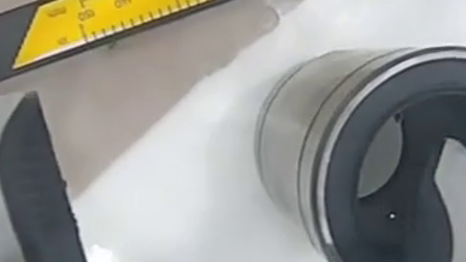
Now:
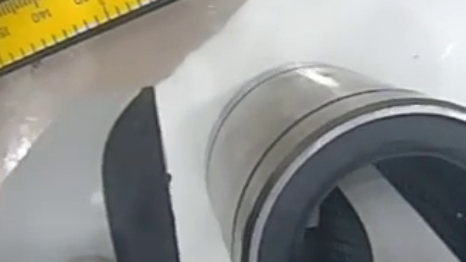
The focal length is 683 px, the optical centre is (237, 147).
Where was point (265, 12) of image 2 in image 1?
[314, 14]
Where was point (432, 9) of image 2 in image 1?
[457, 22]
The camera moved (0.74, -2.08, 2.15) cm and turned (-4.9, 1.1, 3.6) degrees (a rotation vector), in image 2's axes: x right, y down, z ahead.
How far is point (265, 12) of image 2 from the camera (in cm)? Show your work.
Same point in image 1: (314, 14)
Lens distortion: small
Without the rotation = (314, 14) rotated by (4.9, -1.1, -3.6) degrees = (292, -52)
Parallax in y = -52 - 12 = -64 px
Pixels from centre = -52 - 147 = -199 px
Depth = (focal length * move down - pixels from centre * move ahead) / parallax = (683 * (-2.08) - (-199) * 2.15) / (-64) = (-1420.64 - (-427.85)) / (-64) = -992.79 / (-64) = 15.5 cm
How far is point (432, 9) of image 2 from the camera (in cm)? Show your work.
Same point in image 1: (457, 22)
Lens distortion: small
Without the rotation = (457, 22) rotated by (4.9, -1.1, -3.6) degrees = (437, -52)
Parallax in y = -52 - 9 = -61 px
Pixels from centre = -52 - 147 = -199 px
Depth = (focal length * move down - pixels from centre * move ahead) / parallax = (683 * (-2.08) - (-199) * 2.15) / (-61) = (-1420.64 - (-427.85)) / (-61) = -992.79 / (-61) = 16.3 cm
